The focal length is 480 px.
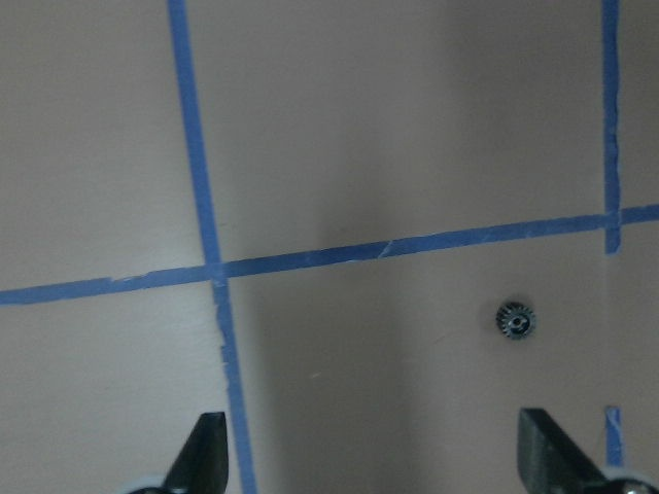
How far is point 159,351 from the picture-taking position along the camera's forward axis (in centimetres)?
29.8

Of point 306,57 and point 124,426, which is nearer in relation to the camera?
point 306,57

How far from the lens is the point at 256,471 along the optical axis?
1.025 ft

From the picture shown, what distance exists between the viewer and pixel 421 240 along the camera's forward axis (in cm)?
29.1

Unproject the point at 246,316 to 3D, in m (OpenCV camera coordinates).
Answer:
(-0.053, 0.042, 0.296)

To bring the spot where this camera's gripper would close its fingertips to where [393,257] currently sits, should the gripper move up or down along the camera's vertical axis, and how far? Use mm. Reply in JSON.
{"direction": "up", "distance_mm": 52}

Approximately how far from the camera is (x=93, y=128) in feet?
0.91

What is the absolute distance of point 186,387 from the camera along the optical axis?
30.2 cm

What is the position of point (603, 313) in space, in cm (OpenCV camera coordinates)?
(17.1, 4.1, 30.1)

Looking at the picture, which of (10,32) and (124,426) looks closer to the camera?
(10,32)

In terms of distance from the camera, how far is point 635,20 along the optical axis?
0.897ft

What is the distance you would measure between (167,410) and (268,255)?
0.12m

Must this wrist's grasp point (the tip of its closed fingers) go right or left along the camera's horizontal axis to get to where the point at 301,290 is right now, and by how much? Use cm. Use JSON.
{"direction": "left", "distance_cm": 3.2}

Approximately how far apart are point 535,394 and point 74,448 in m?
0.30

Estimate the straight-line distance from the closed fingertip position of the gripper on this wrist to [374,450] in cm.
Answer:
17.0

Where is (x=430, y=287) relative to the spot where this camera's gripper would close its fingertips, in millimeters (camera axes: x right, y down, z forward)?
(49, -34, 135)

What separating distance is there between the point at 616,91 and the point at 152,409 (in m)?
0.34

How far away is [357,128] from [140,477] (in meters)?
0.26

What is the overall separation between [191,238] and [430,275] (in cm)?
14.8

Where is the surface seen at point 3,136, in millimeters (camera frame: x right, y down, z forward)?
(-191, -65, 276)

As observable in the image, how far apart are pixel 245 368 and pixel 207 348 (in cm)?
2.7

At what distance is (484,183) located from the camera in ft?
0.94

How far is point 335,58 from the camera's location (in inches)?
10.75

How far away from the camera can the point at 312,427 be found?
0.31 meters
